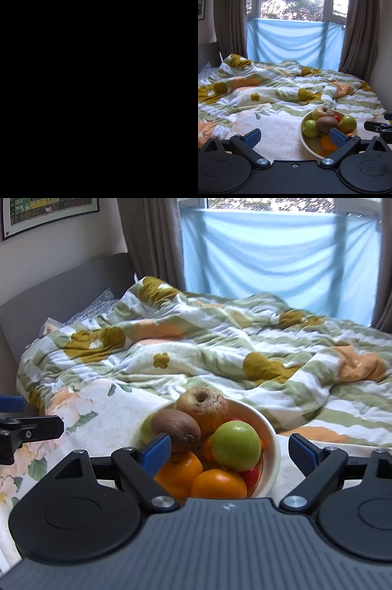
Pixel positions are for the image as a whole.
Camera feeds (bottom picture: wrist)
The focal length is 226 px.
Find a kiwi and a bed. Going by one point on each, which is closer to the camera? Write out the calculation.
Kiwi: at (176, 428), depth: about 22.2 cm
Bed: at (224, 354), depth: about 74.9 cm
Comparison: 22.2 < 74.9
Closer: kiwi
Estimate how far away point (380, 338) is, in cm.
88.7
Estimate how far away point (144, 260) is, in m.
1.368
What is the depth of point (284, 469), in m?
0.267
